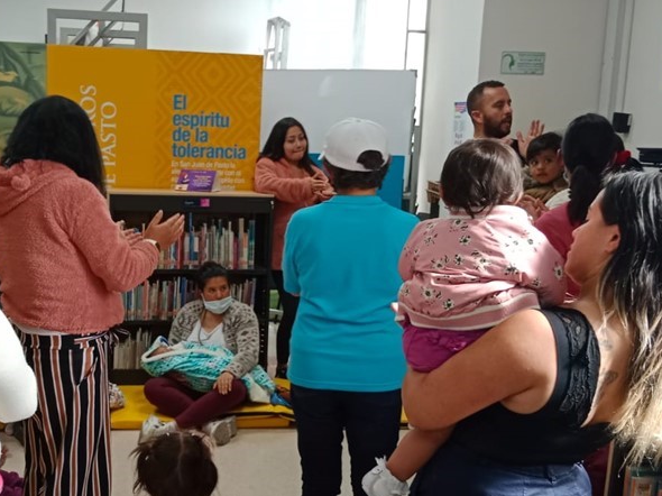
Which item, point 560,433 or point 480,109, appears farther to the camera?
point 480,109

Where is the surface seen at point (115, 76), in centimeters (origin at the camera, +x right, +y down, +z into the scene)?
(-121, -96, 472)

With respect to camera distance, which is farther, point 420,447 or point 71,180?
point 71,180

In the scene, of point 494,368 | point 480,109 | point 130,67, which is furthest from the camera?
point 130,67

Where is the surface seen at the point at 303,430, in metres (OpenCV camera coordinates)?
(-0.08, 0.52, 2.45)

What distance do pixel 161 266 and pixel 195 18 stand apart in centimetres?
518

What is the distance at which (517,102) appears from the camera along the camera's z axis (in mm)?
5362

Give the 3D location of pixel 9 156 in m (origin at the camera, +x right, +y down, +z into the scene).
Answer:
(-0.85, -0.24, 2.20)

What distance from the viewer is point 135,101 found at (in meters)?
4.78

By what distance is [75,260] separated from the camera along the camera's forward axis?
87.0 inches

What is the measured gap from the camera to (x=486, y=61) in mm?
5289

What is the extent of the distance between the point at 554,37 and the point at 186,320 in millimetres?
2786

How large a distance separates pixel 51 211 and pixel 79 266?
17 centimetres

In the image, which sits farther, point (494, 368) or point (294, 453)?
point (294, 453)

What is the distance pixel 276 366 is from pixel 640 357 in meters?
4.01

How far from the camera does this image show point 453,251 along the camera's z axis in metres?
1.65

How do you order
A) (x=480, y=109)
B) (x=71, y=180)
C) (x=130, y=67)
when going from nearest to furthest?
(x=71, y=180) → (x=480, y=109) → (x=130, y=67)

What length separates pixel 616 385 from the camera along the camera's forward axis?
152 cm

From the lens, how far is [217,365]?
438cm

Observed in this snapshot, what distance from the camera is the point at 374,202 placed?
237 cm

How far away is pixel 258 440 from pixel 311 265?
2.06 metres

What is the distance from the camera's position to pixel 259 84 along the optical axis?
5.03 m

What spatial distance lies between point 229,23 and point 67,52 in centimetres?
512
